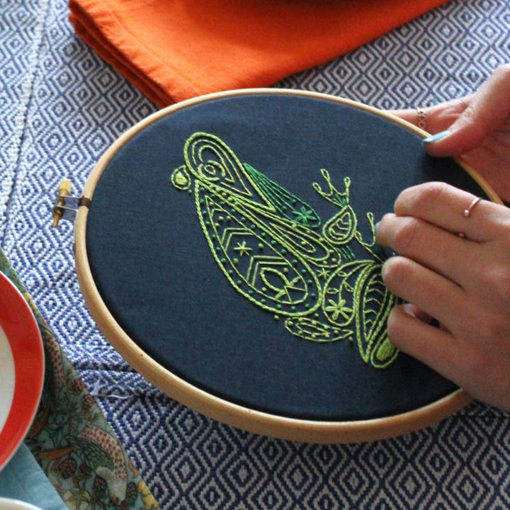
- Determine the distance from the point at column 158, row 71 to the wooden embroidery hoop located at column 220, row 404. In centimetres, please.
- Just about 24.5 centimetres.
- In this image, is the wooden embroidery hoop located at column 220, row 404 over 100 centimetres away from the camera?
- No
- How big is the depth gap between the point at column 158, row 71 and the point at column 405, row 225? In centimetres, please.
- 14.5 centimetres, approximately.
- the depth at the point at column 374, row 357? In centimetres, please.
- Depth: 48.0 centimetres.
- What is the distance between the camera and the point at column 485, row 326? In centimetres, please.
- The depth is 46.2 centimetres.
- I want to know how far the point at column 485, row 326 is from the point at column 405, row 225. In centimetres, please.
- About 5.9 centimetres.
